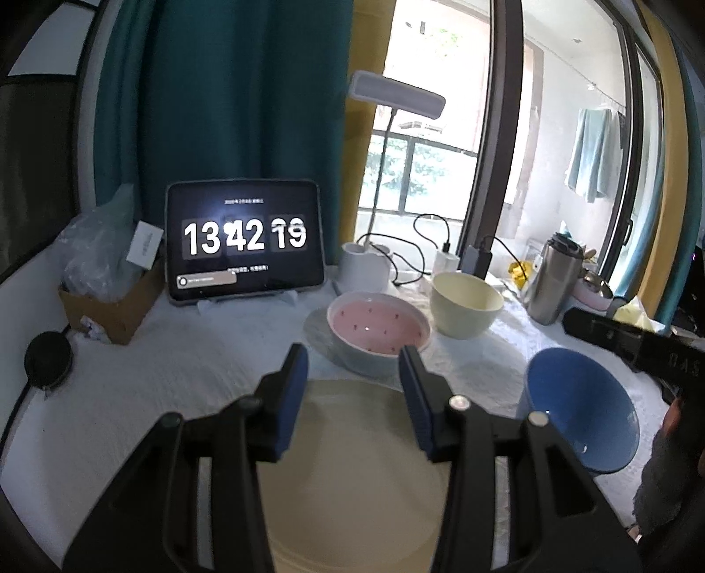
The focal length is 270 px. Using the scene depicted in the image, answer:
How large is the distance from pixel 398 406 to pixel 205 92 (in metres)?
0.488

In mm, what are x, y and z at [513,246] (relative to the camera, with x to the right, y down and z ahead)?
(1524, -363, 2186)

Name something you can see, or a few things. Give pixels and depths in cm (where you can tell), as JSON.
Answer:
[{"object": "tablet clock", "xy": [245, 240], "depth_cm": 37.1}, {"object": "beige plate", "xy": [353, 476], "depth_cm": 18.3}, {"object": "cardboard box", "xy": [112, 308]}, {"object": "pink bowl", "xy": [379, 326], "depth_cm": 34.9}, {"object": "cream bowl", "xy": [467, 300]}, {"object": "blue bowl", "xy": [582, 410]}]

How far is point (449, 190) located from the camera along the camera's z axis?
208.5 cm

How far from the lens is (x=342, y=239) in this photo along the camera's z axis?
488mm

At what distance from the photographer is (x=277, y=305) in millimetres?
384

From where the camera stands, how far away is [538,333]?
0.402 metres

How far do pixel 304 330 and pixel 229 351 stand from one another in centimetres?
10.2

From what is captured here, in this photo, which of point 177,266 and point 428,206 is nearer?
point 177,266

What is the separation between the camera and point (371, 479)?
0.596 ft

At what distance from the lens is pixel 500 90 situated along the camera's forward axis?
0.446 meters

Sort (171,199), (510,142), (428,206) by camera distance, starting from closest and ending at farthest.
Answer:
(171,199)
(510,142)
(428,206)

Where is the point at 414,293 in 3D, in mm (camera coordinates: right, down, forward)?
(114, 15, 479)

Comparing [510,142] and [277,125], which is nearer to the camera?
[277,125]

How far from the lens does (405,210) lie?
81.98 inches

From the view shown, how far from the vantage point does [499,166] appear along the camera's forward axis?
21.06 inches

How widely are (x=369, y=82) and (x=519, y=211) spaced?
7.585ft

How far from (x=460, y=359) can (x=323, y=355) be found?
0.598 ft
